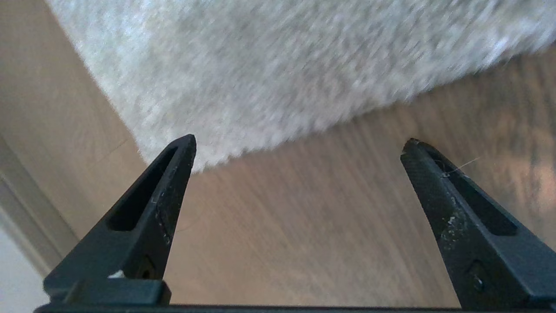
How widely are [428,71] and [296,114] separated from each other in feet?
0.196

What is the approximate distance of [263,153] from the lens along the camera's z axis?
16.1 centimetres

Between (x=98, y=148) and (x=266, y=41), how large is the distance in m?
0.257

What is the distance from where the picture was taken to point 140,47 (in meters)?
0.184

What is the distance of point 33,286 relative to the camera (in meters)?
0.465

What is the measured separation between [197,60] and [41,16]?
0.200 meters

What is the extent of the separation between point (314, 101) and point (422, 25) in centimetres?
5.2

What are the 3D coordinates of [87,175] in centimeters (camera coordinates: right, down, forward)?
(-24.6, 2.3, 35.4)

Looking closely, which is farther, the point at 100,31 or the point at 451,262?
the point at 100,31

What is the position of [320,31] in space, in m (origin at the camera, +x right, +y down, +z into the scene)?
(0.017, -0.053, 0.116)

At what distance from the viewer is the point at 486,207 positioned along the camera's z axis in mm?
79

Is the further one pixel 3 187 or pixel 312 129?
pixel 3 187

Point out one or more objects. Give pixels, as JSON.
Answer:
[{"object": "brown wood-grain floor", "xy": [325, 208]}]

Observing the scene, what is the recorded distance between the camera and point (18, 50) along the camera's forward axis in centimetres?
30.9

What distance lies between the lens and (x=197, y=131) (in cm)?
18.8

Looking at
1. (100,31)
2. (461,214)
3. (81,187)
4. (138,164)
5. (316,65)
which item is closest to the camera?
(461,214)

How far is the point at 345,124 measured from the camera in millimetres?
126

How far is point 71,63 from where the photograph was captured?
25.5 cm
